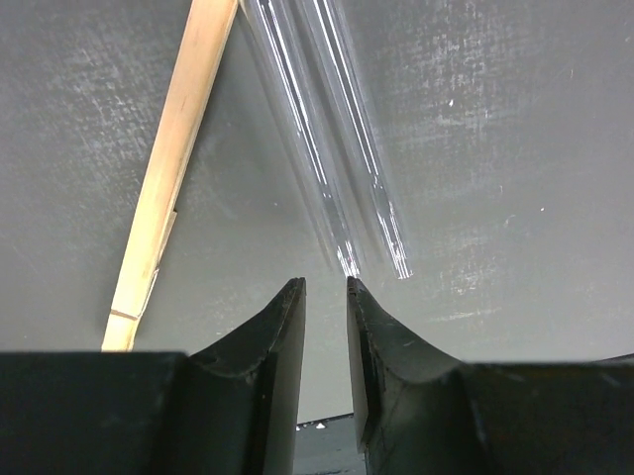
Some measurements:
Operator: What's the 3D distance the point at (37, 87) to the point at (142, 164)? Round it. Say it as you would aloud.
Robot: Four centimetres.
Operator: Report the depth value at the point at (358, 242). Round it. Say it as you would aloud.
Robot: Eighteen centimetres.
Operator: How far away from the viewer does the point at (142, 164) sit? Round it. Say it as you would aloud.
Robot: Sixteen centimetres.
Operator: The point at (37, 87) vs the point at (466, 174), which is nearer the lens?
Robot: The point at (37, 87).
Operator: how far apart the point at (571, 69) and the point at (43, 168)
Round it. Say it as you would aloud.
Robot: Twenty-one centimetres.
